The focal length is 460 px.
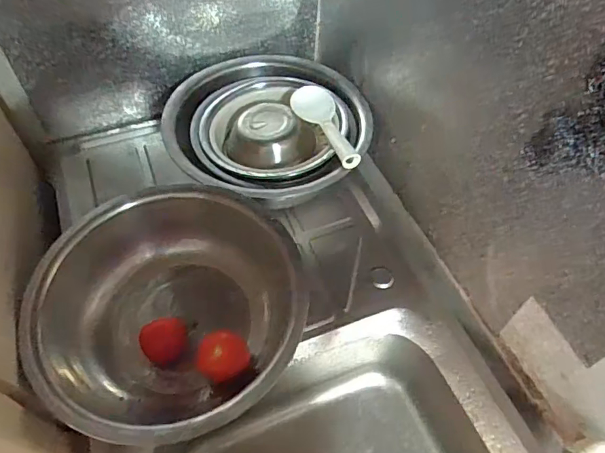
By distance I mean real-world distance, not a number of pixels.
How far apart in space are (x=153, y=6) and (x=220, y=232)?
1.293 ft

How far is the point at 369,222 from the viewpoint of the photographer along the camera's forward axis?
76.8 centimetres

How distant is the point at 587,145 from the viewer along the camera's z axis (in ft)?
1.245

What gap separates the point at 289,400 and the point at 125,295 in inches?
12.34

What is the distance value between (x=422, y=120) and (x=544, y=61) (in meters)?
0.230

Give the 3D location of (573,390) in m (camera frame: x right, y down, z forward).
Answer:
(0.307, 0.187, 0.521)

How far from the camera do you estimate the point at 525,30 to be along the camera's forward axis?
44.0 cm

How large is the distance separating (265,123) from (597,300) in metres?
0.528

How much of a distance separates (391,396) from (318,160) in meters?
0.401

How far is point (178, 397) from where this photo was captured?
61.0cm

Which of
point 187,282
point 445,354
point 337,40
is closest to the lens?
point 445,354

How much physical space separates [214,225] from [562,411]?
0.503 m

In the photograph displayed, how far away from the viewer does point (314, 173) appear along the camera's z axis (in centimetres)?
71.9

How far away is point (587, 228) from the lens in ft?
1.434

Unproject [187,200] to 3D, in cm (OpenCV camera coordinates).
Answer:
(-16.1, -3.7, 64.3)

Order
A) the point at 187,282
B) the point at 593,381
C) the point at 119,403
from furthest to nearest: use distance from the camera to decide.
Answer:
the point at 187,282 → the point at 119,403 → the point at 593,381

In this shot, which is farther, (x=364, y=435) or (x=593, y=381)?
(x=364, y=435)

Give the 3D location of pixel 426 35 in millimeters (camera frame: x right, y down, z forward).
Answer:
(158, -244, 585)

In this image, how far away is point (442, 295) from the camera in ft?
2.263

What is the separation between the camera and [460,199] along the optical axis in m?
0.621

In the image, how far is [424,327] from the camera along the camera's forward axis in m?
0.667

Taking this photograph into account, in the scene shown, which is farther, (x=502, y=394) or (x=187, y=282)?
(x=187, y=282)

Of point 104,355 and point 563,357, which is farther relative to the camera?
point 104,355
